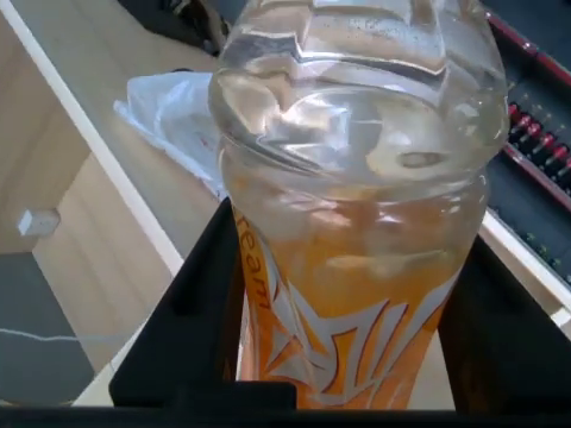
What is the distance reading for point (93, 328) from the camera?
53.61 inches

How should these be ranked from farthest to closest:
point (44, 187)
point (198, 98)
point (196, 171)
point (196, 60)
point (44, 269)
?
point (44, 269), point (44, 187), point (196, 60), point (198, 98), point (196, 171)

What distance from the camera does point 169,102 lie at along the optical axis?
1.582 ft

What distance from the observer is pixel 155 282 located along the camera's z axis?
117.6 cm

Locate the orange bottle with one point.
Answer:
(343,285)

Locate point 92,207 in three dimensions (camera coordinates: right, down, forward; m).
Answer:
(-0.637, -0.021, 1.331)

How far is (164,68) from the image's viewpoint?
673mm

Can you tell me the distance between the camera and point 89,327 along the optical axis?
1368mm

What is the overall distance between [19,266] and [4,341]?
0.911 ft

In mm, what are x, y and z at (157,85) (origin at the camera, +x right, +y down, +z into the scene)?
(-153, -155, 480)

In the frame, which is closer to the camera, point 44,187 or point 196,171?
point 196,171

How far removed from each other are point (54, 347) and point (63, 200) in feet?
1.606

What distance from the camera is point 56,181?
1228mm

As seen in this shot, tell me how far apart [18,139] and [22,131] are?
2.9cm

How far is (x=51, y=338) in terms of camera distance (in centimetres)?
124.9

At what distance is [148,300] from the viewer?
3.908 feet

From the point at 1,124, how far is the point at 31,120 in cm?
6.3

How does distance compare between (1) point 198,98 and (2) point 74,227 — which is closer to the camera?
(1) point 198,98
